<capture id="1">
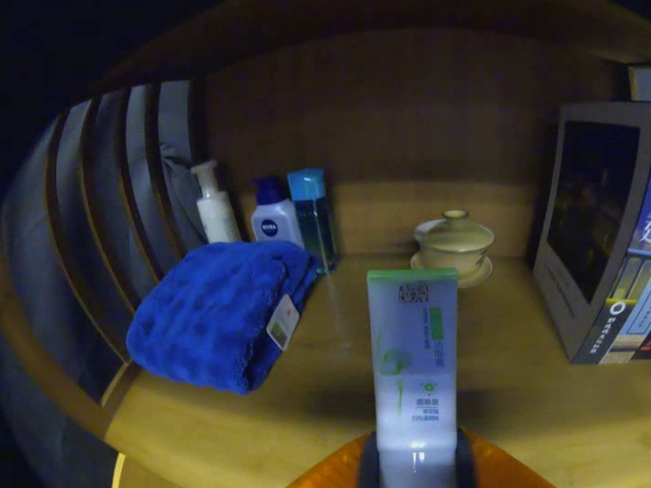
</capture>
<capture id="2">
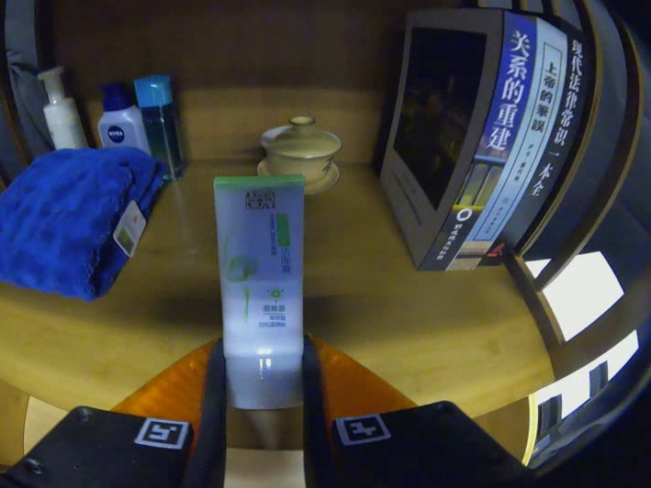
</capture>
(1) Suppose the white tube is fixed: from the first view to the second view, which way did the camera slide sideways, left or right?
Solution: Right
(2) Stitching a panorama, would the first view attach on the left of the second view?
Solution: Yes
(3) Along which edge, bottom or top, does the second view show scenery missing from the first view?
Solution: Bottom
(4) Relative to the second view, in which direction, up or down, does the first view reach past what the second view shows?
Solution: Up
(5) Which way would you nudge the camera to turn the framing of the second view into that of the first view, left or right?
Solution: Left
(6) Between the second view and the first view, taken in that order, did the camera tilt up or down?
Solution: Up
